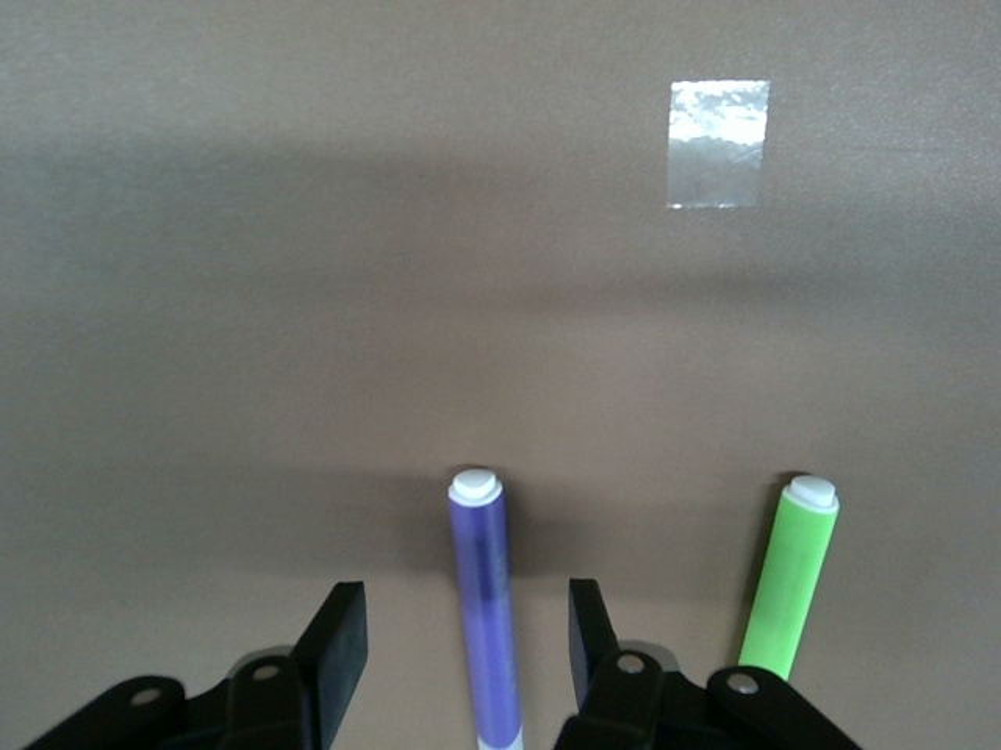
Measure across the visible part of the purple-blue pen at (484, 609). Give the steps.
Real size: about 1.6 cm
Endpoints: (461, 612), (511, 607)
Size in the image = sqrt((511 - 461)^2 + (612 - 607)^2) = 50 px
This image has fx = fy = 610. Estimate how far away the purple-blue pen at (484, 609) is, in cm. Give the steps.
Depth = focal length * real size / size in the image = 610 * 1.6 / 50 = 19.5 cm
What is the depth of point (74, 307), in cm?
16.5
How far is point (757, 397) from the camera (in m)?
0.173
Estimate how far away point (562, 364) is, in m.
0.170
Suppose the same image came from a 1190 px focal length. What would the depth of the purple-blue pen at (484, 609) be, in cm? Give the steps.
Depth = focal length * real size / size in the image = 1190 * 1.6 / 50 = 38.1 cm
